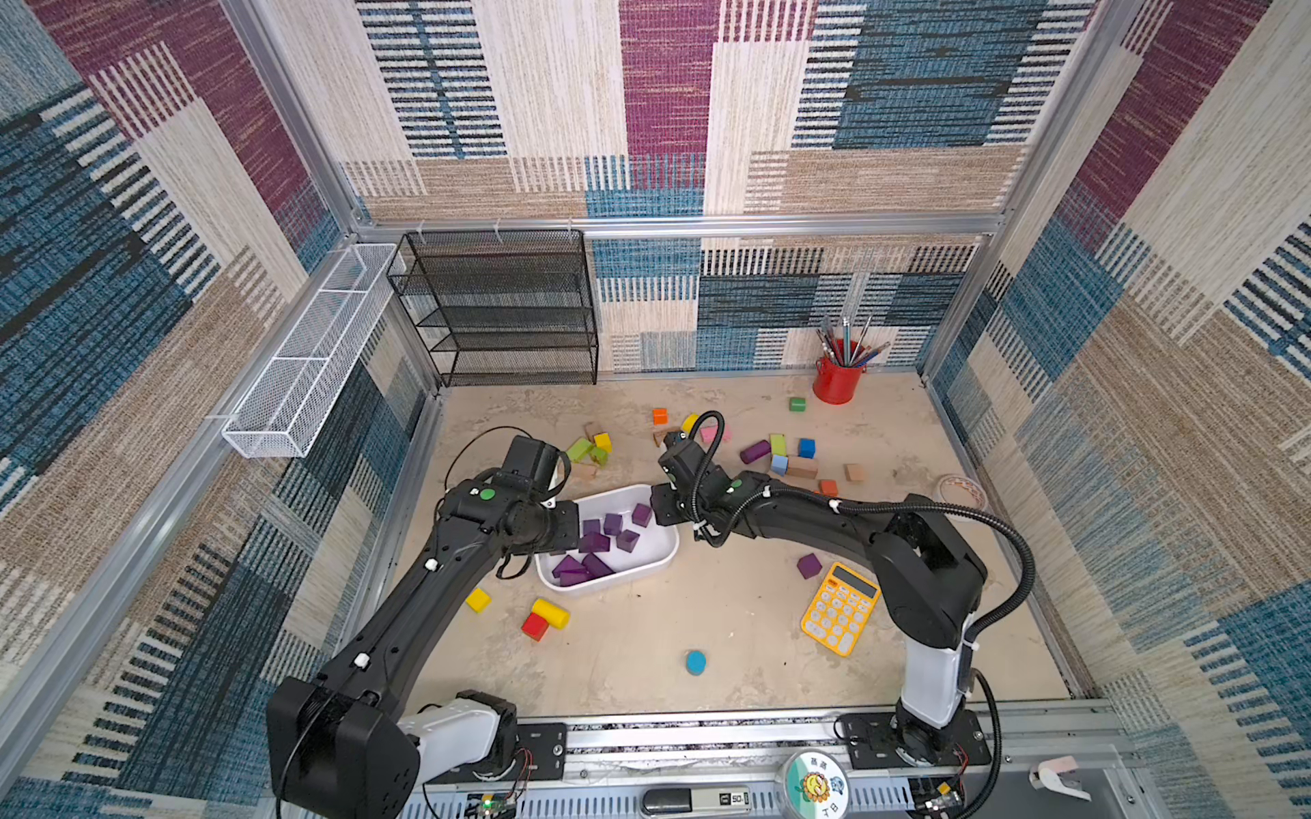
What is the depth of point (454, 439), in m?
1.12
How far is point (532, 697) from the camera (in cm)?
80.1
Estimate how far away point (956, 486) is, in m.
1.03
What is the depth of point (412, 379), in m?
1.19
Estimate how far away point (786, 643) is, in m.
0.85
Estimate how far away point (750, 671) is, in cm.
82.1
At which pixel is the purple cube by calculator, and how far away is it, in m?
(810, 569), 0.915 m
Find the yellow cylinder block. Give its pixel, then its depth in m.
(560, 618), 0.855 m
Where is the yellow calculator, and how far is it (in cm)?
(838, 615), 86.2 cm
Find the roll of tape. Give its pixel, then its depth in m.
(954, 489), 1.023 m
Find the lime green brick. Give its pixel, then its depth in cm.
(580, 448), 108.8 cm
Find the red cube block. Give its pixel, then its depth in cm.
(535, 626), 85.9 cm
